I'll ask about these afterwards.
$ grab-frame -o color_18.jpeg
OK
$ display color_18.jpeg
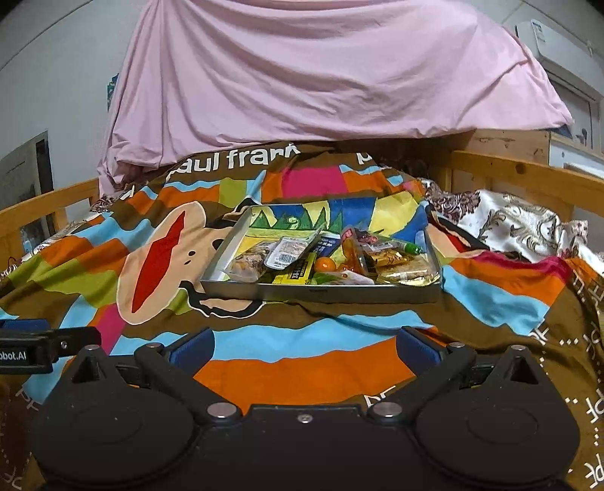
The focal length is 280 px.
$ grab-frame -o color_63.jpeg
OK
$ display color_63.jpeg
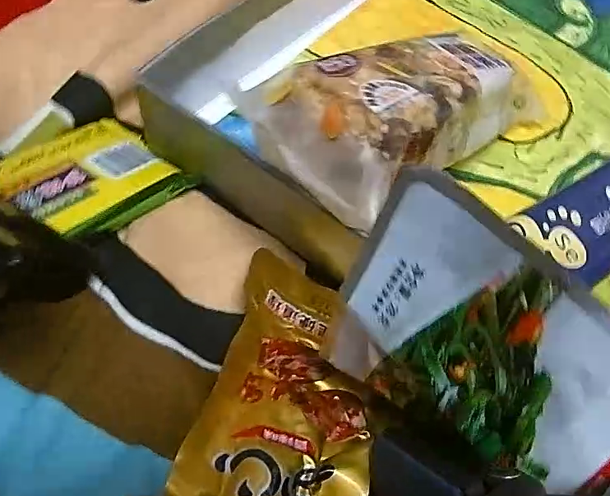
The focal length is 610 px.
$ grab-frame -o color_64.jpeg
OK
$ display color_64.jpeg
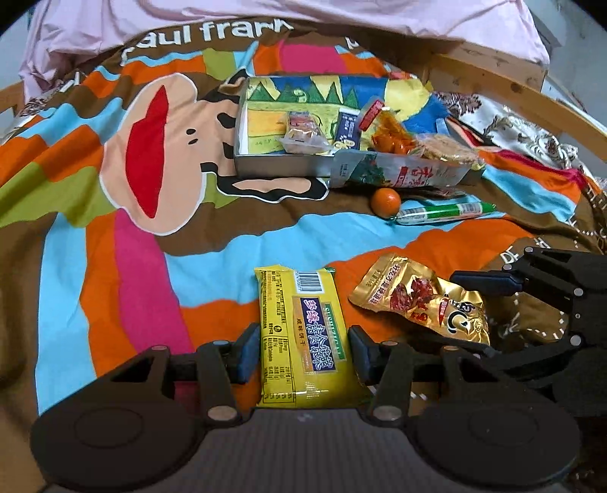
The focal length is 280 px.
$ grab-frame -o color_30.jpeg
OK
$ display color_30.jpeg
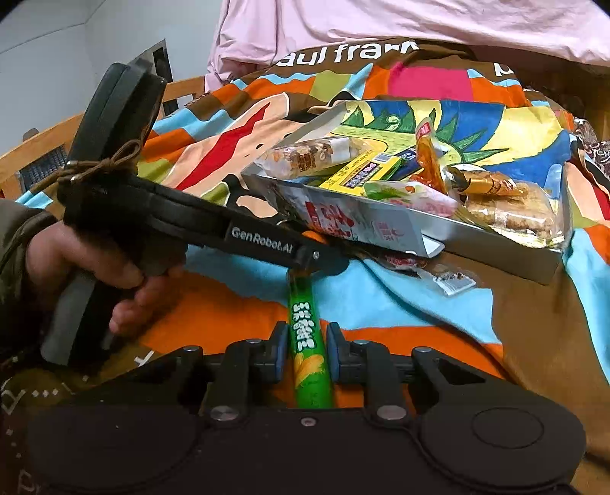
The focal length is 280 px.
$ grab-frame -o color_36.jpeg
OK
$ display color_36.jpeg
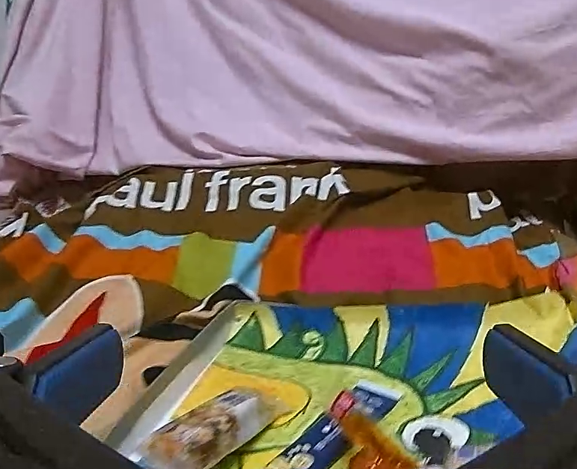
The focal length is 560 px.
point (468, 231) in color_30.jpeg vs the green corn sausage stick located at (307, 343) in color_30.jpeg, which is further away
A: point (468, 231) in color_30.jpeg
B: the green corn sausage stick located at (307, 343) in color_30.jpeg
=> A
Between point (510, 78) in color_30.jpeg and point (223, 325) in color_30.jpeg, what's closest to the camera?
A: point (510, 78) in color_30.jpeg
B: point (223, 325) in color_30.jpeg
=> B
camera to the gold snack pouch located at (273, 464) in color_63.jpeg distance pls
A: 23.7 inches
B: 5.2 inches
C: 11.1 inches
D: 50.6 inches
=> B
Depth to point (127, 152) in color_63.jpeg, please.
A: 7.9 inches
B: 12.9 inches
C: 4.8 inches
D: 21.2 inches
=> A
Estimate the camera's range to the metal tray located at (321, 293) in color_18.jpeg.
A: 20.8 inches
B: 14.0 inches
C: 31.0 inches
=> B
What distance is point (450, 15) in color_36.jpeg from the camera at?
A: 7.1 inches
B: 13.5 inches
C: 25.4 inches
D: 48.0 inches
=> C
